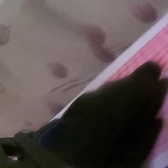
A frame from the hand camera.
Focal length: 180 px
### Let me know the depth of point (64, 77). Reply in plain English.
Point (64, 77) sits about 59.6 centimeters away.

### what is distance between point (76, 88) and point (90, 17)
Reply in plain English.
Somewhere around 24.6 centimeters.

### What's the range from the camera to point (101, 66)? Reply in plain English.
Depth: 56.4 centimeters.

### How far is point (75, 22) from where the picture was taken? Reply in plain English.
Roughly 48.6 centimeters from the viewpoint.

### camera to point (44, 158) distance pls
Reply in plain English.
7.1 centimeters from the camera.

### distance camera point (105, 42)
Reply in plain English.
It's 50.5 centimeters away.

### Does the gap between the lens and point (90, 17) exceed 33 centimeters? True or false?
True

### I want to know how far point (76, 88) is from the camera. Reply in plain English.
Maybe 61.1 centimeters.

